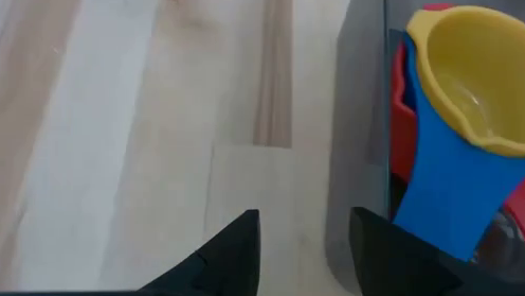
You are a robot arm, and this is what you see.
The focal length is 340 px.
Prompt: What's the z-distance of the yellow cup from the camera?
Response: 6.4 inches.

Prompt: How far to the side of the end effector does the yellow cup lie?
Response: 4.1 inches to the right.

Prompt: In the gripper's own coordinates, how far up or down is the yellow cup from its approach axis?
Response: 1.2 inches up.

